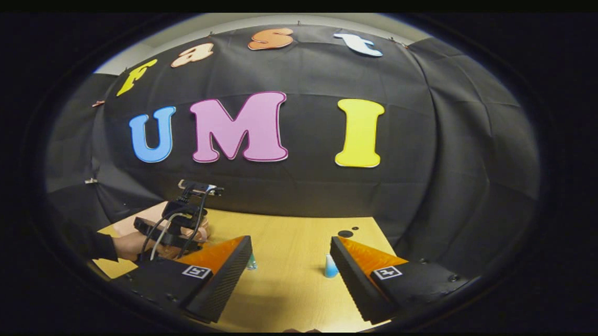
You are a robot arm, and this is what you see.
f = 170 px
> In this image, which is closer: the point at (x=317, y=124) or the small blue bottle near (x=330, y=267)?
small blue bottle near (x=330, y=267)
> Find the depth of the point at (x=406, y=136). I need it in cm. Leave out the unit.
54.9
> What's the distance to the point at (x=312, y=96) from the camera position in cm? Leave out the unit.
52.3
